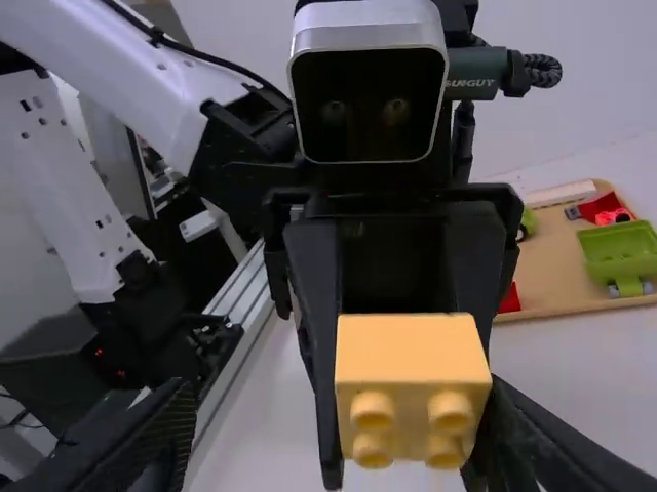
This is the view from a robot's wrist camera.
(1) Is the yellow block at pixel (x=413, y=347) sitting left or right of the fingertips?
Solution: right
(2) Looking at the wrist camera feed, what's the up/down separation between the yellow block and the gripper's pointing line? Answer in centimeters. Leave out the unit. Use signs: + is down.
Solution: -1.4
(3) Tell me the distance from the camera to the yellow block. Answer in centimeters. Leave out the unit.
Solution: 9.0
